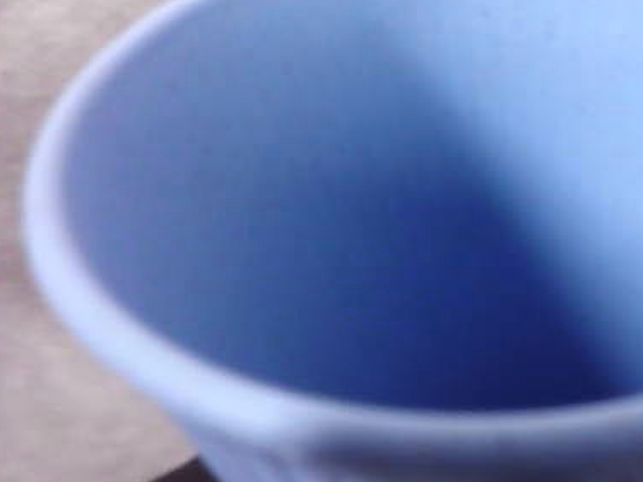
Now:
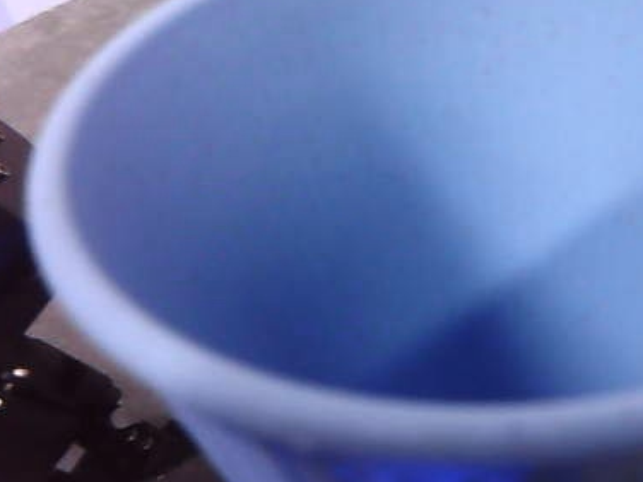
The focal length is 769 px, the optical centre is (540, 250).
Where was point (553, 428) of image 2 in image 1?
moved
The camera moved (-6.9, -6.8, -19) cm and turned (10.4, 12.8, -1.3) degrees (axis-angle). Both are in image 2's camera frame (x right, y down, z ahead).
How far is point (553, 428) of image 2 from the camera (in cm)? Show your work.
Match in image 1: it moved, so can't triangulate
Depth by eye ≈ 4.8 cm
